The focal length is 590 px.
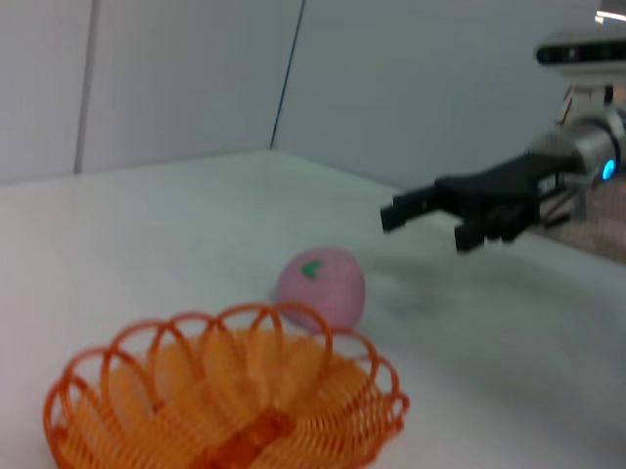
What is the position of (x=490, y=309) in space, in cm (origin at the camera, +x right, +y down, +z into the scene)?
(14.9, 5.9, 48.4)

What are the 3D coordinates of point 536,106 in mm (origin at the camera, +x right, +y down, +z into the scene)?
(275, -157, 719)

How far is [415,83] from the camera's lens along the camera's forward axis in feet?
2.51

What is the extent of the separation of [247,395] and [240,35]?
516mm

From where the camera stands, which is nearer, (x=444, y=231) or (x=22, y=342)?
(x=22, y=342)

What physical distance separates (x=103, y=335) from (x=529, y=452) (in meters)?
0.23

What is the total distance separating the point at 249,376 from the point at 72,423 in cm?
9.4

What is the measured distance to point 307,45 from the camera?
0.81 metres

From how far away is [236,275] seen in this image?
0.44 meters

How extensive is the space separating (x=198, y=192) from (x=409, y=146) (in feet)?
1.05

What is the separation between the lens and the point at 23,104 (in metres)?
0.49

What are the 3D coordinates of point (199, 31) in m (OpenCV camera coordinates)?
(-0.113, -0.217, 0.632)

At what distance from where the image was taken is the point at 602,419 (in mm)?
362

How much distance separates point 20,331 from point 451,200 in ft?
0.93

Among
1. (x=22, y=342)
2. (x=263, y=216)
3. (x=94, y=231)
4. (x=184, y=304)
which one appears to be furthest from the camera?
(x=263, y=216)

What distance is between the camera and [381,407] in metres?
0.28

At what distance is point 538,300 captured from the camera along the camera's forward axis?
1.730ft

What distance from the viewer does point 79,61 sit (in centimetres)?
51.6

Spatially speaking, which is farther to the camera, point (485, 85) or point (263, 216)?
point (485, 85)

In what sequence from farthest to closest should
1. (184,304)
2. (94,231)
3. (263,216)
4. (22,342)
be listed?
(263,216) → (94,231) → (184,304) → (22,342)

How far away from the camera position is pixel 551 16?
690mm

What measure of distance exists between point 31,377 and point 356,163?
59.8 cm

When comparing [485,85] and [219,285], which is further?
[485,85]
